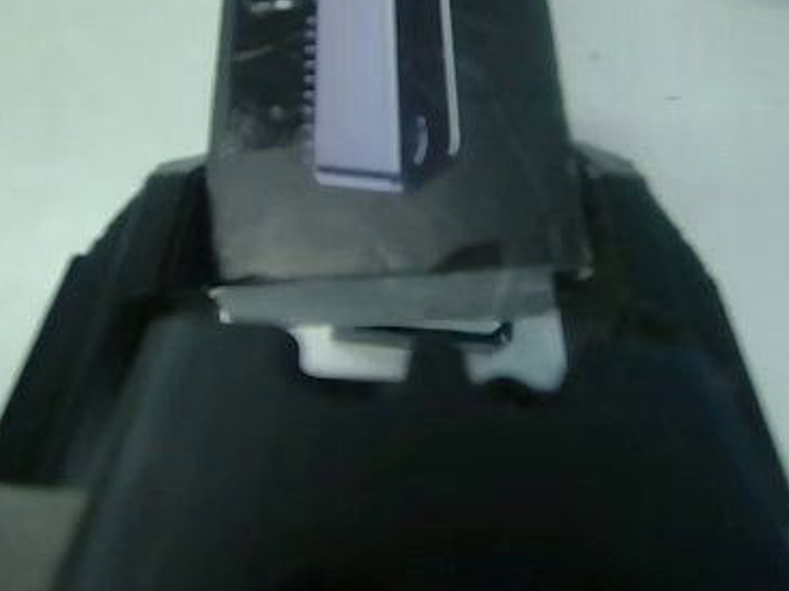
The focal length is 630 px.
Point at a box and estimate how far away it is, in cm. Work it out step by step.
Location: (392, 164)
Endpoints: (220, 51), (550, 30)
Span in the image = sqrt((550 - 220)^2 + (51 - 30)^2) = 331 px
True span ≈ 5.4 cm
Distance from the camera = focal length * true span / span in the image = 630 * 5.4 / 331 = 10.3 cm
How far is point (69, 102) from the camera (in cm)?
22.0
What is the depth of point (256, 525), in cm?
4.4
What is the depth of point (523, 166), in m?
0.092
